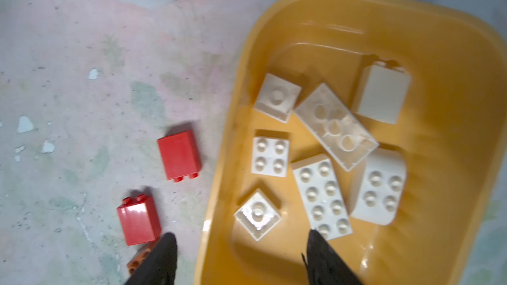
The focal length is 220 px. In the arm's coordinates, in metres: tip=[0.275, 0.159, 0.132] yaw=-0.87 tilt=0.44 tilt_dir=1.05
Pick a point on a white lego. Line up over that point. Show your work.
White lego: at (323, 113)
Where the gripper would land: (253, 169)
Offset right in the picture ~ 0.058 m
Offset up in the picture ~ 0.048 m
Picture right, in the arm's axes = (cos(yaw), sin(yaw)) = (cos(-0.87), sin(-0.87)) = (0.645, -0.764)
Picture up, in the arm's axes = (-sin(yaw), cos(yaw)) = (0.764, 0.645)
Move = offset right * picture right + offset up * picture up = 0.058 * (0.645, -0.764) + 0.048 * (0.764, 0.645) = (0.074, -0.013) m
Goal = tip + move = (0.275, 0.159) + (0.074, -0.013) = (0.349, 0.146) m
Length of the move = sqrt(0.074**2 + (-0.013)**2) = 0.075 m
Already lined up (within 0.02 m)? 0.075 >= 0.02, so no
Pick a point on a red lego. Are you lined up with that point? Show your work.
Red lego: at (180, 154)
Where the gripper would land: (253, 169)
Offset right in the picture ~ -0.069 m
Offset up in the picture ~ 0.011 m
Picture right, in the arm's axes = (cos(yaw), sin(yaw)) = (cos(-0.87), sin(-0.87)) = (0.645, -0.764)
Picture up, in the arm's axes = (-sin(yaw), cos(yaw)) = (0.764, 0.645)
Move = offset right * picture right + offset up * picture up = -0.069 * (0.645, -0.764) + 0.011 * (0.764, 0.645) = (-0.036, 0.060) m
Goal = tip + move = (0.275, 0.159) + (-0.036, 0.060) = (0.239, 0.219) m
Length of the move = sqrt((-0.036)**2 + 0.060**2) = 0.070 m
Lined up (within 0.02 m)? 0.070 >= 0.02, so no
